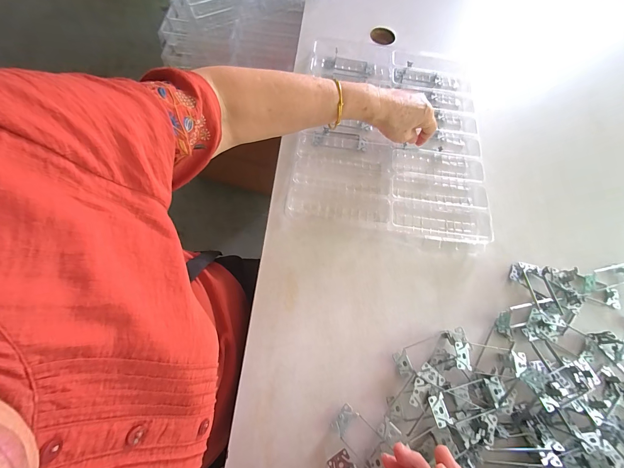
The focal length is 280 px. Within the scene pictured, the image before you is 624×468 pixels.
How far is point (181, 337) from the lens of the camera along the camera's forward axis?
236 millimetres

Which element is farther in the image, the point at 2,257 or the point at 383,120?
the point at 383,120

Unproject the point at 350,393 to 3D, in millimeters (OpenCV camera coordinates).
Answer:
(52, 213, 372)

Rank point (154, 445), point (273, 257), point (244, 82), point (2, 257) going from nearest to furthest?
1. point (2, 257)
2. point (154, 445)
3. point (244, 82)
4. point (273, 257)

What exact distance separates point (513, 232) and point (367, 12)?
607mm

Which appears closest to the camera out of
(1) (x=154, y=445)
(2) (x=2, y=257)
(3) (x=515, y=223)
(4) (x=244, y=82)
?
(2) (x=2, y=257)

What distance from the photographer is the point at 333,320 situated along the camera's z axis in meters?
0.41

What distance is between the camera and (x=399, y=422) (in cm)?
36.2

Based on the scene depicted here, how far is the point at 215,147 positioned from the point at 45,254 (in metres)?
0.19

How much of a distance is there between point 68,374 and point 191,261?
0.807 ft

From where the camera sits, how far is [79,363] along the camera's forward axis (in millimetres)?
182

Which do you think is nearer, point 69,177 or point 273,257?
point 69,177

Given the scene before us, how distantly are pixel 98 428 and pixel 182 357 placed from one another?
64 mm

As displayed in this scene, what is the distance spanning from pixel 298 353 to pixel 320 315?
0.06m

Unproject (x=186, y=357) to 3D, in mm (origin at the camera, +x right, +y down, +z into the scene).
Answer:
(-107, 105, 237)

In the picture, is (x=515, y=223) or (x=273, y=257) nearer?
(x=273, y=257)

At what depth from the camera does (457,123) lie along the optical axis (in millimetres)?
555

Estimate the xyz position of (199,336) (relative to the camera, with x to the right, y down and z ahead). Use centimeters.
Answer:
(-10.2, 9.3, 25.2)

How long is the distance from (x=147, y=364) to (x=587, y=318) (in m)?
0.62

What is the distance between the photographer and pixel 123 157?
22.1 cm

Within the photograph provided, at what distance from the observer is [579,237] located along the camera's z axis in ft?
1.61

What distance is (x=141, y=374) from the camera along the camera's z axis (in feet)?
0.70

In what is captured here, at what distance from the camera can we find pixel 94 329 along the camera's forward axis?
19.1 cm
